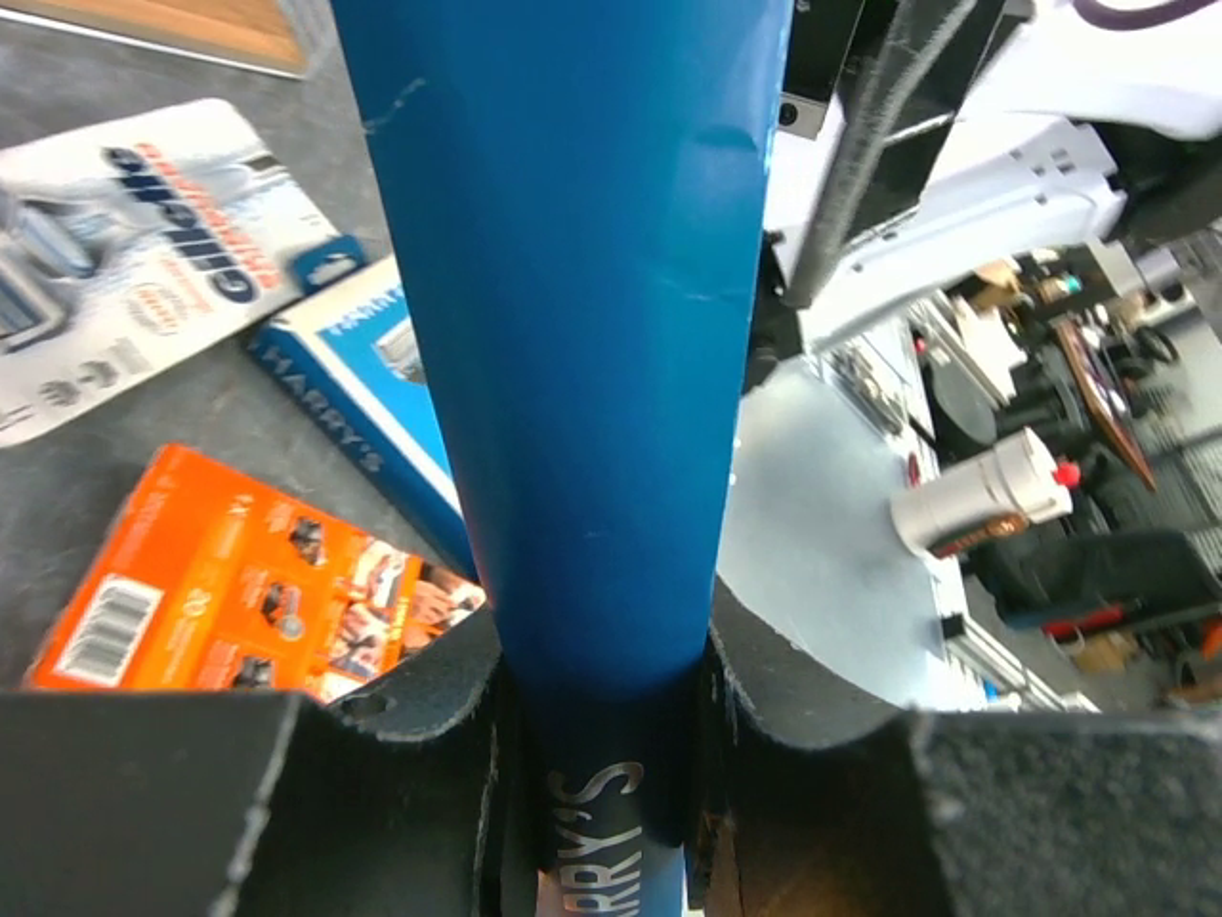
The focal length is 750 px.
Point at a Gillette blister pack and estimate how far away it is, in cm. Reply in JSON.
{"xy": [155, 228], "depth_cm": 32.1}
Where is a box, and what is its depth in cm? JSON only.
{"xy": [222, 587], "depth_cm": 27.8}
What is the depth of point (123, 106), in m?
0.364
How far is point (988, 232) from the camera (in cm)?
43.8
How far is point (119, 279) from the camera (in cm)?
30.2
